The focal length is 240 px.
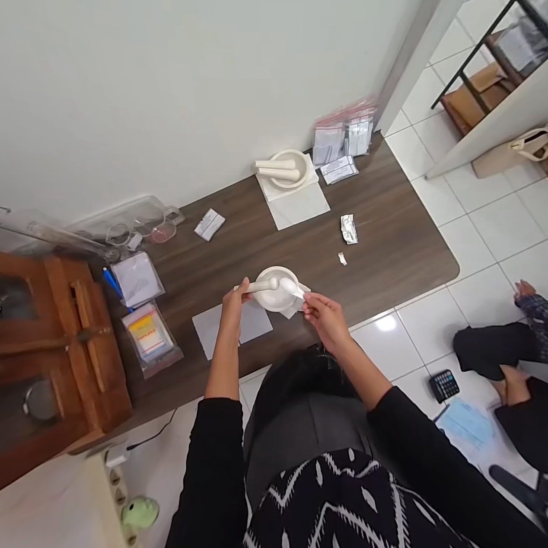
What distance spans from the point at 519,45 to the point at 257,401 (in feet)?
5.510

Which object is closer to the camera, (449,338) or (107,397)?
(107,397)

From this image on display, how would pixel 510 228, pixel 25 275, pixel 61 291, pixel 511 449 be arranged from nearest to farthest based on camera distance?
pixel 25 275 → pixel 61 291 → pixel 511 449 → pixel 510 228

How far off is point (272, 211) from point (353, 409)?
0.469 meters

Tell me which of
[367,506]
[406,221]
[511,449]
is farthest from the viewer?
[511,449]

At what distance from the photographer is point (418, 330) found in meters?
1.295

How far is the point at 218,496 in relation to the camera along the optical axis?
309 millimetres

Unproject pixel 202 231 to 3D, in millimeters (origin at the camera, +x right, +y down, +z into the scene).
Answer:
(-184, -108, 619)

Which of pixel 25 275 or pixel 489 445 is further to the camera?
pixel 489 445

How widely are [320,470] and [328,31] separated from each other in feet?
2.321

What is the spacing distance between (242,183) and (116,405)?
583mm

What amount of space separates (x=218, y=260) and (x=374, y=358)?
1158mm

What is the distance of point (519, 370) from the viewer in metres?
1.145

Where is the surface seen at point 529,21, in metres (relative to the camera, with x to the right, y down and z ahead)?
(1.005, -0.993, 0.949)

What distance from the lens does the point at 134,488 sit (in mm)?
718

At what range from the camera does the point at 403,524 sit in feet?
0.665

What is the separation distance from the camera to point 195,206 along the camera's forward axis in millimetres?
631

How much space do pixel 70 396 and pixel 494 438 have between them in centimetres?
178.5

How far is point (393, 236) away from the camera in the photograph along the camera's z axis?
1.966 ft

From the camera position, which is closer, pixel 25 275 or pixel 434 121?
pixel 25 275

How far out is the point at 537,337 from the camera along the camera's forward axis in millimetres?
1171

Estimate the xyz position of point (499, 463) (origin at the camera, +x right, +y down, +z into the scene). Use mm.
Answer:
(1123, 944, 1198)

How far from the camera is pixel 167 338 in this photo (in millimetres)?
576
